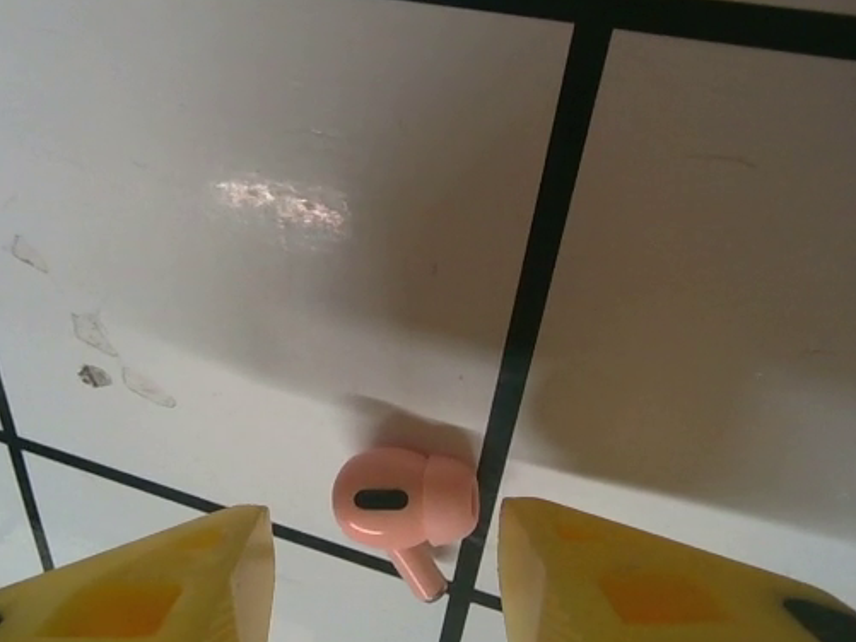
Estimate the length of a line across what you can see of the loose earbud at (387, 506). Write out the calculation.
True size ≈ 2.1 cm
Edge pixels: (334, 482), (459, 538)
Size in pixels = √((459 - 334)² + (538 - 482)²) = 137 px
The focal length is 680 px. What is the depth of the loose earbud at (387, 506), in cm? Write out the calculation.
Distance from the camera = focal length · true size / size in pixels = 680 · 2.1 / 137 = 10.4 cm
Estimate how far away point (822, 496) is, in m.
0.089
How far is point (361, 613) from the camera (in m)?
0.136
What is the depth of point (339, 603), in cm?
13.6
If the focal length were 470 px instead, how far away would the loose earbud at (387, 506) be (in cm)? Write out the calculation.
Distance from the camera = focal length · true size / size in pixels = 470 · 2.1 / 137 = 7.2 cm
